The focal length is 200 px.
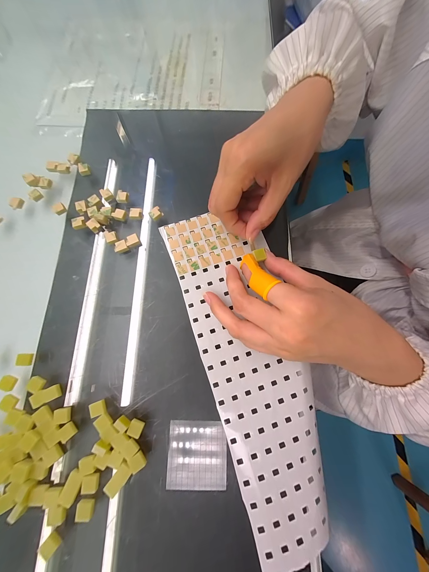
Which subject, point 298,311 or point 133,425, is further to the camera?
point 133,425

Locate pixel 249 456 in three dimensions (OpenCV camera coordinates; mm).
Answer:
(28, 134, 157)

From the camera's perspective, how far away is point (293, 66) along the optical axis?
0.173m

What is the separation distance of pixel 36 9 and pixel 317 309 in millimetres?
1033

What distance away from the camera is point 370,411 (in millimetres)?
193

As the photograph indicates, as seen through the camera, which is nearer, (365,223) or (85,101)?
(85,101)

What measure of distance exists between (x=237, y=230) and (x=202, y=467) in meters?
2.658

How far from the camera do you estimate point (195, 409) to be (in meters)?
2.236

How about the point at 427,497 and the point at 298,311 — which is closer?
the point at 298,311

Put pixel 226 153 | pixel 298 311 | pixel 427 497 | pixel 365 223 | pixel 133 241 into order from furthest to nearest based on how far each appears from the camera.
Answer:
1. pixel 427 497
2. pixel 365 223
3. pixel 133 241
4. pixel 226 153
5. pixel 298 311

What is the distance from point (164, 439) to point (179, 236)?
7.628 feet

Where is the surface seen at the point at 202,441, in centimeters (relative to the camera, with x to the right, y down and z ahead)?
(-12.8, 165.2, 211.9)

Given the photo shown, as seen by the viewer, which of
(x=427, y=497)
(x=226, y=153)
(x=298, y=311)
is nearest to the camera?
(x=298, y=311)

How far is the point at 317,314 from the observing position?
0.134m

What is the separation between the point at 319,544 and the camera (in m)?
0.145

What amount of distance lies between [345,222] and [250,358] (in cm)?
30.2

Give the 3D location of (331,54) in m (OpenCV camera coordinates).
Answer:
(0.094, -0.186, 0.159)

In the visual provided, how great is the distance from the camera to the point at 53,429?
16.0 centimetres

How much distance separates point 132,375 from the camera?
744 mm

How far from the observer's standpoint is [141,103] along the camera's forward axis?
0.839 ft

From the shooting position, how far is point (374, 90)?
0.229 meters

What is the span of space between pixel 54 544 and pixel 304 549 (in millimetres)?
179

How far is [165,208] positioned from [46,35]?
0.618m
